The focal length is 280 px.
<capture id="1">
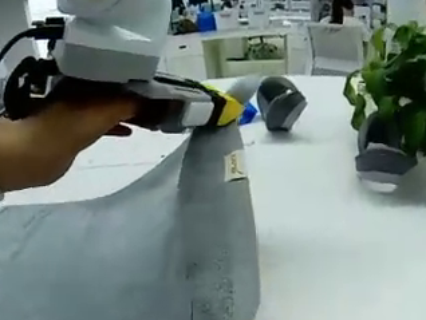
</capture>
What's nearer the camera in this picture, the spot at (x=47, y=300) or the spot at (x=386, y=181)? The spot at (x=47, y=300).
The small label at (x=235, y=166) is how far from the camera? 210 mm.
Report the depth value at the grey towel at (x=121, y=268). 361 mm.
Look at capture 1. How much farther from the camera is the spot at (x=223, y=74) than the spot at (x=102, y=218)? 3024 mm.
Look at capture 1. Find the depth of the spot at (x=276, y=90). 696 mm.
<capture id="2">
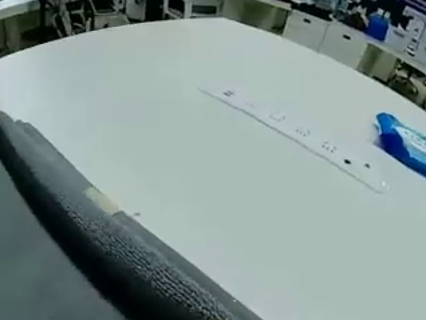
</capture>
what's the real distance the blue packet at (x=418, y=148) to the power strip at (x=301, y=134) 219 mm.
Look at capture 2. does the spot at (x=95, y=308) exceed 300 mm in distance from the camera No.
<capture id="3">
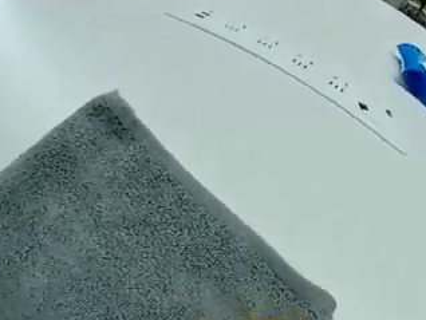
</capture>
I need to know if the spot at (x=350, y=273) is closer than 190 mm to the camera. Yes.
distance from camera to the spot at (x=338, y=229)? 158 mm.
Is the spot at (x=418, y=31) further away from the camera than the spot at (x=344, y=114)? Yes.
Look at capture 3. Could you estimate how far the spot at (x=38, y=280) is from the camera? 102 mm.
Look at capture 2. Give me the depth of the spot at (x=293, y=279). 191 mm.
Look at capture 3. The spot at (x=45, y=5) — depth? 313 mm.
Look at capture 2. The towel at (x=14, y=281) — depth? 146 mm.
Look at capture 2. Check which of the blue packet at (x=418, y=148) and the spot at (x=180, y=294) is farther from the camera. The blue packet at (x=418, y=148).
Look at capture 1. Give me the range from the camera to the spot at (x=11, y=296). 327 mm.
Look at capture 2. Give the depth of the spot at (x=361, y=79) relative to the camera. 715 mm.
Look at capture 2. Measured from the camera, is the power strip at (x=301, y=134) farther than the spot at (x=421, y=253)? Yes.
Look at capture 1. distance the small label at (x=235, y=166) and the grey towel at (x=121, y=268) 255 mm.
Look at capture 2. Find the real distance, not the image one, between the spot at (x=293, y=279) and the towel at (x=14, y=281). 206 mm.
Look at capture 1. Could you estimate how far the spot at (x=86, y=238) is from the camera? 422 mm.
